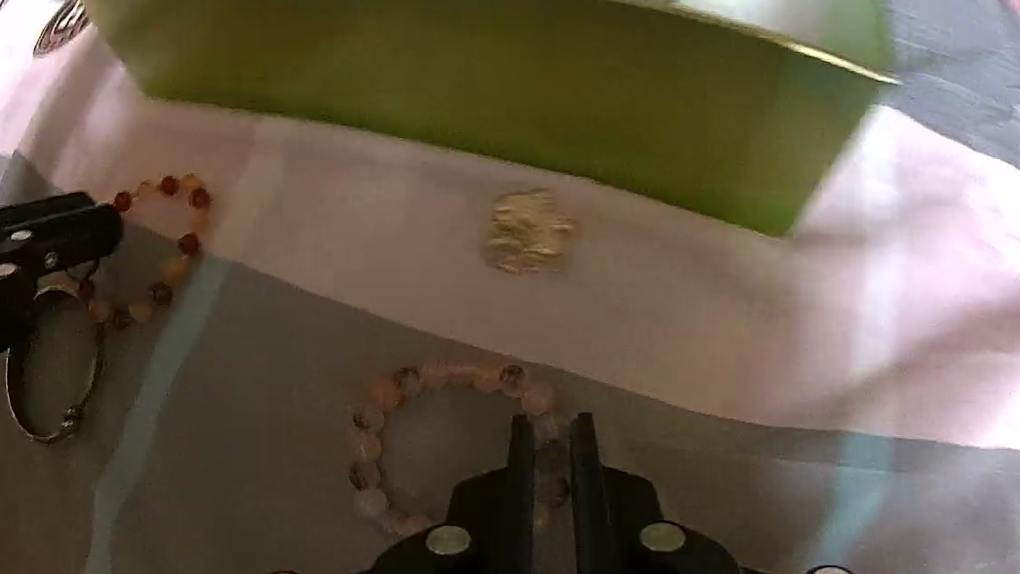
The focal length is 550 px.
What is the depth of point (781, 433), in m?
0.137
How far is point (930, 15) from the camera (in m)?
0.210
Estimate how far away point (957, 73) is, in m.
0.194
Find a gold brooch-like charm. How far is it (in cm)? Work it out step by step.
Pixel: (531, 231)
Opposite edges: (520, 272), (540, 190)
Size in the image = √((540 − 520)² + (272 − 190)²) = 84 px
Actual size ≈ 2.4 cm
Depth = focal length × actual size / size in the image = 550 × 2.4 / 84 = 15.7 cm
